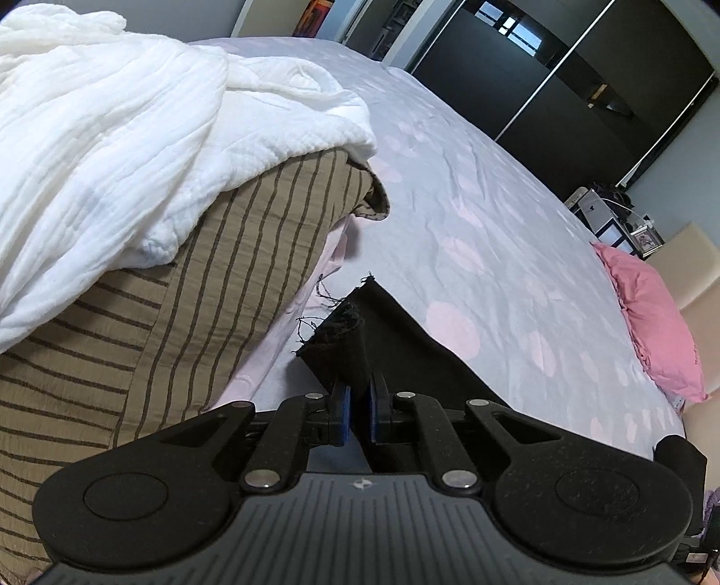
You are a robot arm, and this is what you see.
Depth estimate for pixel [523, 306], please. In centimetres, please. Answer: 46.6 cm from the camera.
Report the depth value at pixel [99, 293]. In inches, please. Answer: Maybe 4.5 in.
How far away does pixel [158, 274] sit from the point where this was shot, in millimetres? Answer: About 138 mm from the camera.
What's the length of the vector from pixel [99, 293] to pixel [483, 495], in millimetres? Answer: Somewhere around 157 mm.
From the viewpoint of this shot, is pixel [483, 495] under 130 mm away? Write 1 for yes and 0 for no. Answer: 1
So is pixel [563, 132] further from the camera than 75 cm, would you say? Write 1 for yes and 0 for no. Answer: 1
